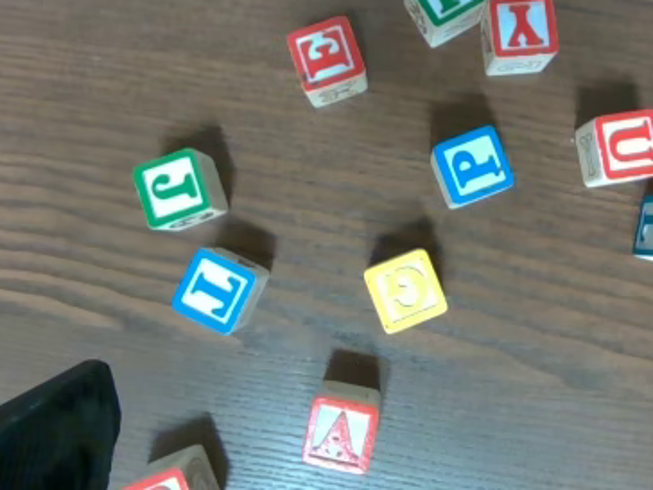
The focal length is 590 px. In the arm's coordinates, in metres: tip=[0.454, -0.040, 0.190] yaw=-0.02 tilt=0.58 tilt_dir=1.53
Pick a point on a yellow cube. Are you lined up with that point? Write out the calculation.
Yellow cube: pixel (400, 279)
Spot straight below the gripper: (383, 309)
Gap right in the image ≈ 0.008 m
Gap up in the image ≈ 0.014 m
Image right, in the arm's axes = (cos(yaw), sin(yaw)) = (cos(-0.02), sin(-0.02)) = (1.000, -0.020)
Image up, in the arm's axes = (-sin(yaw), cos(yaw)) = (0.020, 1.000)
Move = gap right × image right + gap up × image up = 0.008 × (1.000, -0.020) + 0.014 × (0.020, 1.000) = (0.008, 0.014) m
Target = tip + move = (0.454, -0.040) + (0.008, 0.014) = (0.462, -0.026) m
Distance to move = √(0.008² + 0.014²) = 0.016 m
Lined up (within 0.02 m)? 0.016 < 0.02, so yes
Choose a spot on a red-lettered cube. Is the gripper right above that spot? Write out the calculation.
Red-lettered cube: pixel (322, 43)
Spot straight below the gripper: (383, 309)
Gap right in the image ≈ -0.030 m
Gap up in the image ≈ 0.121 m
Image right, in the arm's axes = (cos(yaw), sin(yaw)) = (cos(-0.02), sin(-0.02)) = (1.000, -0.020)
Image up, in the arm's axes = (-sin(yaw), cos(yaw)) = (0.020, 1.000)
Move = gap right × image right + gap up × image up = -0.030 × (1.000, -0.020) + 0.121 × (0.020, 1.000) = (-0.028, 0.122) m
Target = tip + move = (0.454, -0.040) + (-0.028, 0.122) = (0.426, 0.082) m
Distance to move = √((-0.028)² + 0.122²) = 0.125 m
Lined up (within 0.02 m)? 0.125 ≥ 0.02, so no
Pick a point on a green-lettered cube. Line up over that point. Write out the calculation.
Green-lettered cube: pixel (178, 178)
Spot straight below the gripper: (383, 309)
Gap right in the image ≈ -0.094 m
Gap up in the image ≈ 0.058 m
Image right, in the arm's axes = (cos(yaw), sin(yaw)) = (cos(-0.02), sin(-0.02)) = (1.000, -0.020)
Image up, in the arm's axes = (-sin(yaw), cos(yaw)) = (0.020, 1.000)
Move = gap right × image right + gap up × image up = -0.094 × (1.000, -0.020) + 0.058 × (0.020, 1.000) = (-0.093, 0.060) m
Target = tip + move = (0.454, -0.040) + (-0.093, 0.060) = (0.361, 0.020) m
Distance to move = √((-0.093)² + 0.060²) = 0.111 m
Lined up before the move (within 0.02 m)? 0.111 ≥ 0.02, so no
